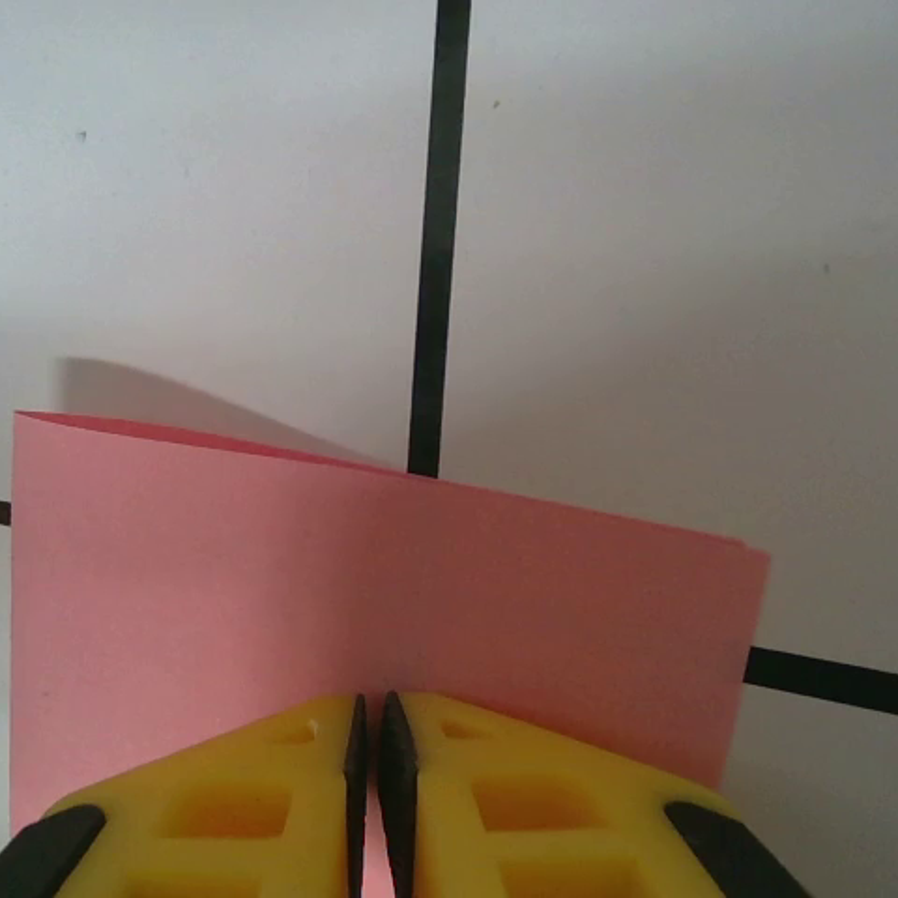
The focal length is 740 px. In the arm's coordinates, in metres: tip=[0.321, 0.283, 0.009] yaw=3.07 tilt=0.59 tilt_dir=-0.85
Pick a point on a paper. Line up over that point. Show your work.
Paper: pixel (330, 599)
Going straight down, the gripper lands at: (382, 729)
Offset right in the picture ≈ -0.004 m
Offset up in the picture ≈ 0.018 m
Picture right, in the arm's axes = (cos(yaw), sin(yaw)) = (cos(3.07), sin(3.07)) = (-0.997, 0.072)
Picture up, in the arm's axes = (-sin(yaw), cos(yaw)) = (-0.072, -0.997)
Move = offset right × picture right + offset up × picture up = -0.004 × (-0.997, 0.072) + 0.018 × (-0.072, -0.997) = (0.003, -0.018) m
Goal = tip + move = (0.321, 0.283) + (0.003, -0.018) = (0.324, 0.265) m
Length of the move = √(0.003² + (-0.018)²) = 0.018 m
Lined up already (within 0.02 m)? 0.018 < 0.02, so yes
